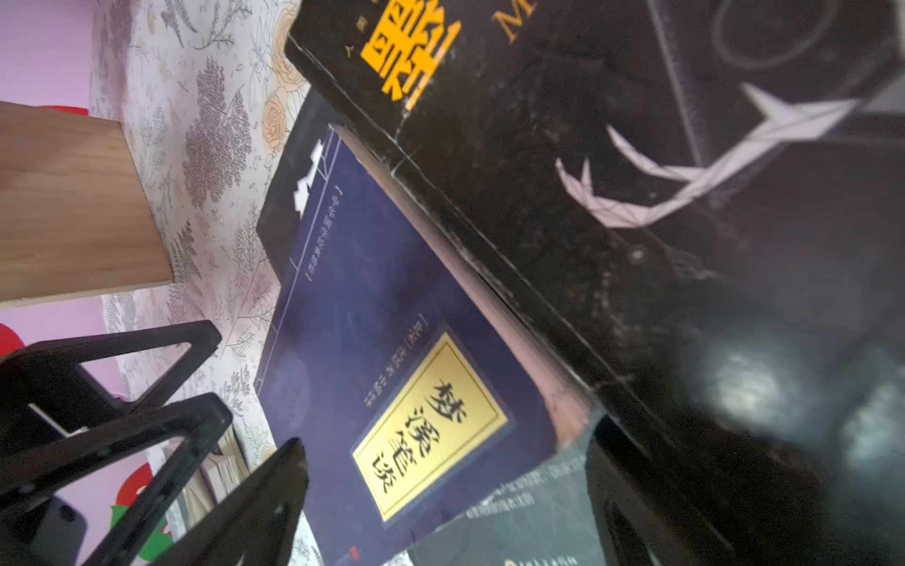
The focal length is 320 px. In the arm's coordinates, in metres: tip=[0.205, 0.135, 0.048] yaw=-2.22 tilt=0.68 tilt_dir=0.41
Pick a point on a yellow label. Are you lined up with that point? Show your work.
Yellow label: at (441, 417)
Spot straight below the gripper: (461, 446)
Offset right in the picture: about -0.008 m
Offset up in the picture: about 0.005 m
Picture right, in the arm's axes = (cos(yaw), sin(yaw)) = (cos(-2.22), sin(-2.22)) = (-0.605, -0.797)
Picture up, in the arm's axes = (-sin(yaw), cos(yaw)) = (0.797, -0.605)
Move = offset right * picture right + offset up * picture up = -0.008 * (-0.605, -0.797) + 0.005 * (0.797, -0.605) = (0.009, 0.003) m
Target = tip + move = (0.205, 0.135) + (0.009, 0.003) = (0.214, 0.138) m
Length of the move = sqrt(0.009^2 + 0.003^2) = 0.009 m
Lined up (within 0.02 m)? 0.009 < 0.02, so yes
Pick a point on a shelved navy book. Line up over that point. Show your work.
Shelved navy book: at (394, 380)
Spot straight below the gripper: (461, 446)
Offset right in the picture: about -0.031 m
Offset up in the picture: about 0.011 m
Picture right, in the arm's axes = (cos(yaw), sin(yaw)) = (cos(-2.22), sin(-2.22)) = (-0.605, -0.797)
Picture up, in the arm's axes = (-sin(yaw), cos(yaw)) = (0.797, -0.605)
Move = offset right * picture right + offset up * picture up = -0.031 * (-0.605, -0.797) + 0.011 * (0.797, -0.605) = (0.028, 0.018) m
Target = tip + move = (0.205, 0.135) + (0.028, 0.018) = (0.233, 0.153) m
Length of the move = sqrt(0.028^2 + 0.018^2) = 0.033 m
Already lined up (within 0.02 m)? 0.033 >= 0.02, so no
